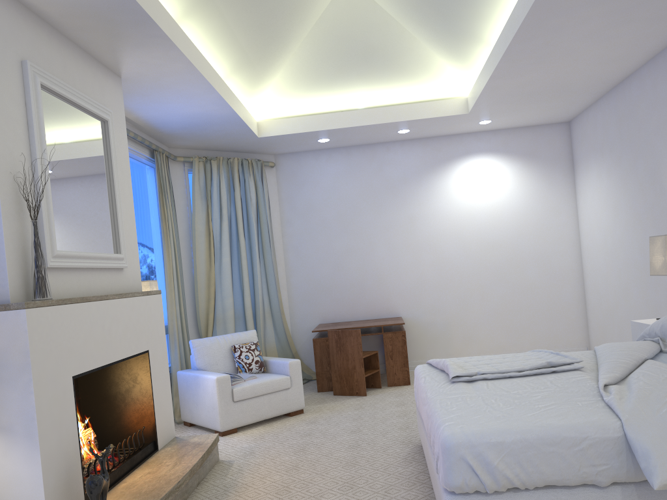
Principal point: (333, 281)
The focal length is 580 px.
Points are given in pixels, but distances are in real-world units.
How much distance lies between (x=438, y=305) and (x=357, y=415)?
6.90 ft

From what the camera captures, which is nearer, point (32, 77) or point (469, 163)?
point (32, 77)

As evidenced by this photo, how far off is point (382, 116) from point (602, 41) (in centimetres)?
207

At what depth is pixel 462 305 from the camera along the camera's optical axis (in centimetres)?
623

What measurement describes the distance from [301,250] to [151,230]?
5.75 ft

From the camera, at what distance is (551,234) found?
6.14 metres

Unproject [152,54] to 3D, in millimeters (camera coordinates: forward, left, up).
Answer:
(3351, 1054, 1317)

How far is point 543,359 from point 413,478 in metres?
0.97

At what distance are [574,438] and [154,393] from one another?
2415mm

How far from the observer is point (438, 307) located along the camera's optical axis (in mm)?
6251

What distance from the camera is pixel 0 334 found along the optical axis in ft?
7.58

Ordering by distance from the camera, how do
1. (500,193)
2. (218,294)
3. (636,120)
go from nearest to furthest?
1. (636,120)
2. (218,294)
3. (500,193)

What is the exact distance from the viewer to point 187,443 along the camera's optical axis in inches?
141

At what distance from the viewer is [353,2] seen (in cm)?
463

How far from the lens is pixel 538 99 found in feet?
16.8

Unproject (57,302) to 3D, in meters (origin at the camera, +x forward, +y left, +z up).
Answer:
(2.53, 1.21, -0.09)

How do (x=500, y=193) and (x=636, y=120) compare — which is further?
(x=500, y=193)

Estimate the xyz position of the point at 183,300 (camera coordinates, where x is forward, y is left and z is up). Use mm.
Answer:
(5298, 1379, -179)

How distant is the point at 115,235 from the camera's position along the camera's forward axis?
3363mm

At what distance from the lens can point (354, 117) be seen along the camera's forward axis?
5.45m

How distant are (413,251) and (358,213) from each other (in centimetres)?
73

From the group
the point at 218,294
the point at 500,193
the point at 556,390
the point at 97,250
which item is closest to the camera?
the point at 556,390

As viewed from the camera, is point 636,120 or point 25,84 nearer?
point 25,84
